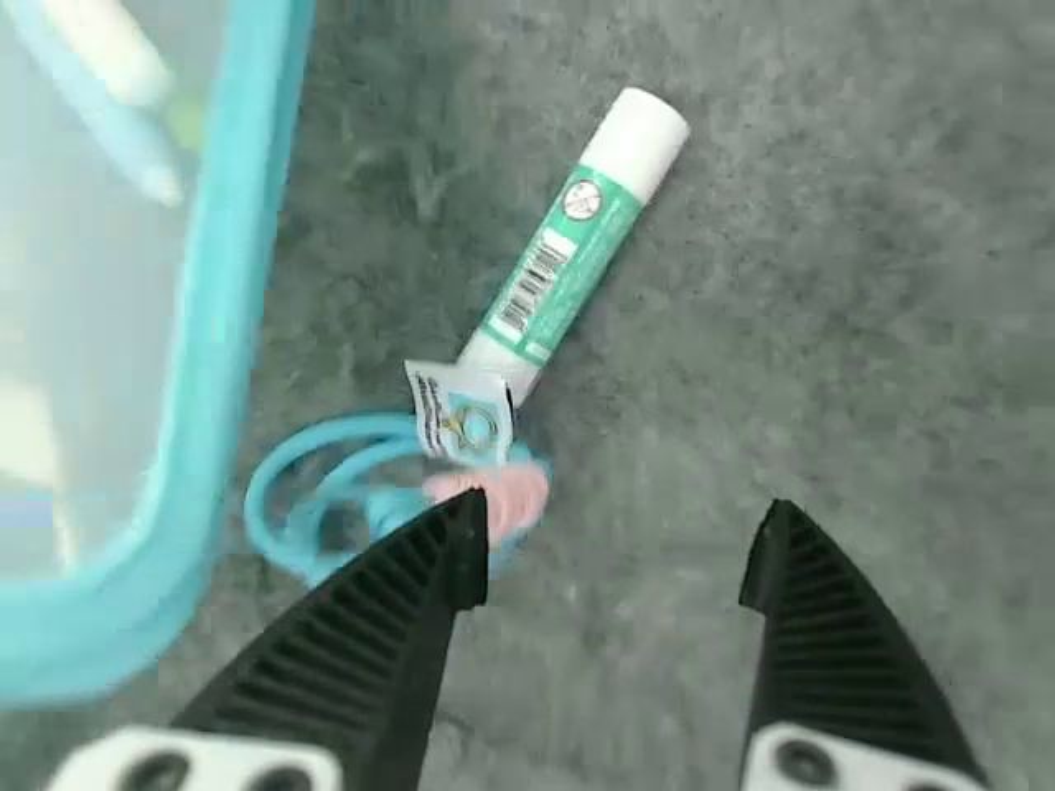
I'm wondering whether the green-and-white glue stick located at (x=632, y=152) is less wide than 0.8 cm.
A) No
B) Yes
A) No
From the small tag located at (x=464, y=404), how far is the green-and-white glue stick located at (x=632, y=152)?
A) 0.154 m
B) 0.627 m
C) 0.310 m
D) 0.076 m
D) 0.076 m
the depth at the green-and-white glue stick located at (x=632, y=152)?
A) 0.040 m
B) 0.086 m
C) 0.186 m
C) 0.186 m
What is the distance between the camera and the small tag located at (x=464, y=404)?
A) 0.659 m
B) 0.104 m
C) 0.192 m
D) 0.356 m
C) 0.192 m
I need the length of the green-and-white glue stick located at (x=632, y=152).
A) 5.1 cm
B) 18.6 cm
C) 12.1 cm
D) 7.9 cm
D) 7.9 cm
